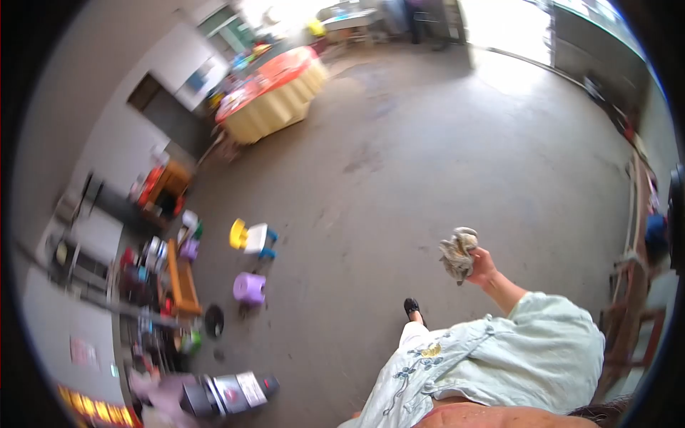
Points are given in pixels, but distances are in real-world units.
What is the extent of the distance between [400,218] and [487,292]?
1312 mm

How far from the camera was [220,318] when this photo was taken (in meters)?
1.850

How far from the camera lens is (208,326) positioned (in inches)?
72.68

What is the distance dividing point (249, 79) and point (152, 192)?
9.626 feet

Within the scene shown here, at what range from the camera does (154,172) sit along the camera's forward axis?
9.676ft

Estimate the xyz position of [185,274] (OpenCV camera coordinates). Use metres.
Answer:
(-2.174, 0.749, 2.285)

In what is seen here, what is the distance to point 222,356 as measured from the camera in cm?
158.8

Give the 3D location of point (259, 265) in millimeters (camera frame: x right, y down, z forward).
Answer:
(-824, 436, 1897)

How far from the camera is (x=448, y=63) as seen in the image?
5.643ft

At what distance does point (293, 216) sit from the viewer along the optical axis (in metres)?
1.971

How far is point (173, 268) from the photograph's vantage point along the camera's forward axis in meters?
2.018

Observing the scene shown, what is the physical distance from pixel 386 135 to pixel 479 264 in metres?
1.676

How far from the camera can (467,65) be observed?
1.624 m

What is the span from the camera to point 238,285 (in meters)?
1.692

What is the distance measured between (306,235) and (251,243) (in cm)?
50.1

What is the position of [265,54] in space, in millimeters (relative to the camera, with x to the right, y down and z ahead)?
(-1638, -3192, 3209)
